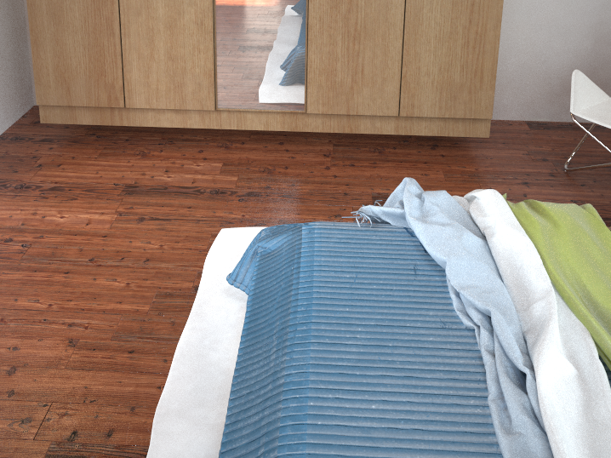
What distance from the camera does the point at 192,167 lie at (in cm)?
350

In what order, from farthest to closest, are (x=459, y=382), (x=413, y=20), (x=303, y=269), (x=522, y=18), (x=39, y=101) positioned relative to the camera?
(x=522, y=18), (x=39, y=101), (x=413, y=20), (x=303, y=269), (x=459, y=382)

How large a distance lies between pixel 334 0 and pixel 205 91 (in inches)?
29.7

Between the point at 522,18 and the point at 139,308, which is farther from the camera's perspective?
the point at 522,18

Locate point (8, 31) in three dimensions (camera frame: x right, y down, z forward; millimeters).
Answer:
(-1559, -1011, 3740)

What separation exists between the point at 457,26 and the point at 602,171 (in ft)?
3.23

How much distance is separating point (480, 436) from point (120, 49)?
2463 mm

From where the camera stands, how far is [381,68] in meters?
3.39

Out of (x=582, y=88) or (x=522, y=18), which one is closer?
(x=582, y=88)

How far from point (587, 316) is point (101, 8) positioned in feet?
8.10

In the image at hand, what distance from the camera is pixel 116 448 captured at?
80.0 inches

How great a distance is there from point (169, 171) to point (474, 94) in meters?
1.46

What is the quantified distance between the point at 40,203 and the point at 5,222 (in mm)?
184

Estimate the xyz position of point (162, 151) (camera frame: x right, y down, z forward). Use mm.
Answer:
(-708, -378, 3659)

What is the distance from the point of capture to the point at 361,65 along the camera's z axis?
3.39m

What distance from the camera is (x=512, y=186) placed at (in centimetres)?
339

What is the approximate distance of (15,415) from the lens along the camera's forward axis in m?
2.12

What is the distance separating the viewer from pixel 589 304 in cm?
197

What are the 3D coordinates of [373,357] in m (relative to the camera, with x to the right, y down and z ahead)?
(0.16, 0.30, 1.87)

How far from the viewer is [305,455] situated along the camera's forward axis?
161 centimetres

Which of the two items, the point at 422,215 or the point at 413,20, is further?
the point at 413,20

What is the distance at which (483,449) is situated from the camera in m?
1.64

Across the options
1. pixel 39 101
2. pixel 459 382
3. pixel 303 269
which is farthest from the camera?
pixel 39 101
